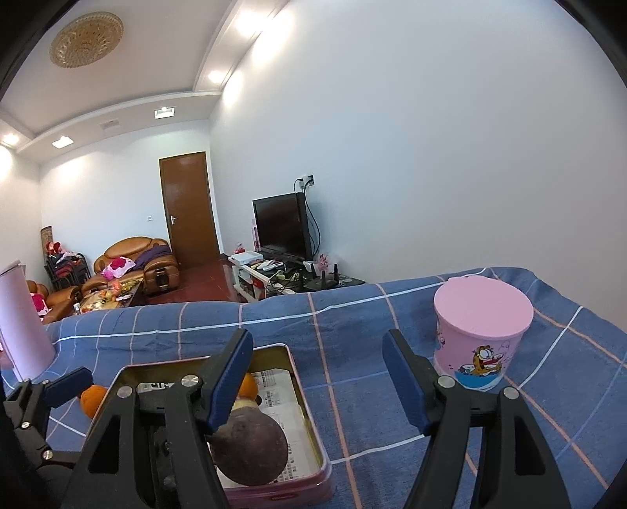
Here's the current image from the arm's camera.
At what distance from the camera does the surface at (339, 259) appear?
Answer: 151.6 cm
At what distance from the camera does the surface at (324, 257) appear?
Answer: 150.5 cm
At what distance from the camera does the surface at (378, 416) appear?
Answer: 18.0 cm
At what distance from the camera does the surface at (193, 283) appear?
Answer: 310.7 cm
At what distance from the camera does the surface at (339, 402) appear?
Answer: 20.5 cm
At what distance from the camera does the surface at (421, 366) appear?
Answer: 8.2 cm
